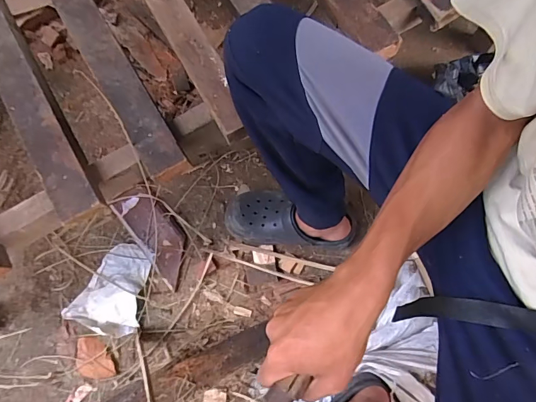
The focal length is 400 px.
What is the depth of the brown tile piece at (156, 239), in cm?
86.7
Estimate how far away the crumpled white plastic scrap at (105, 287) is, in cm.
82.8
